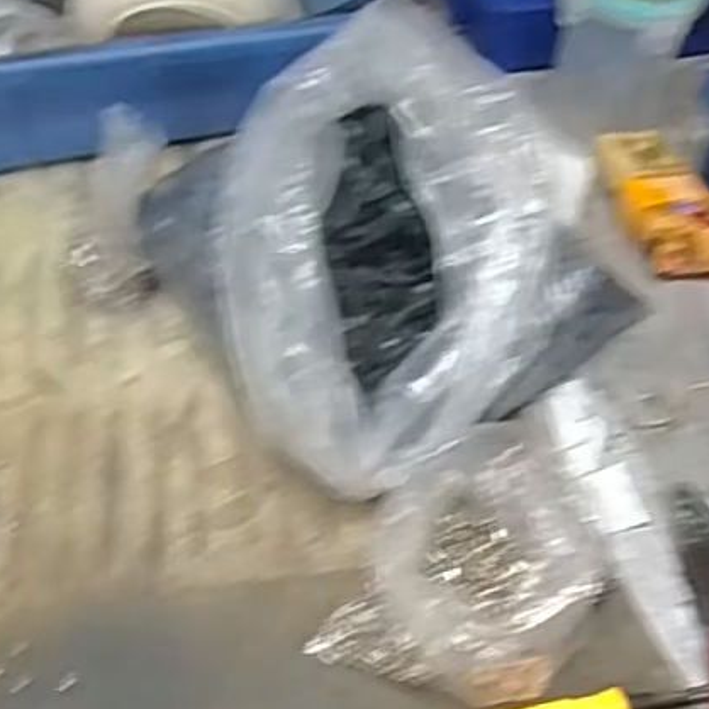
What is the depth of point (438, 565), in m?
0.362
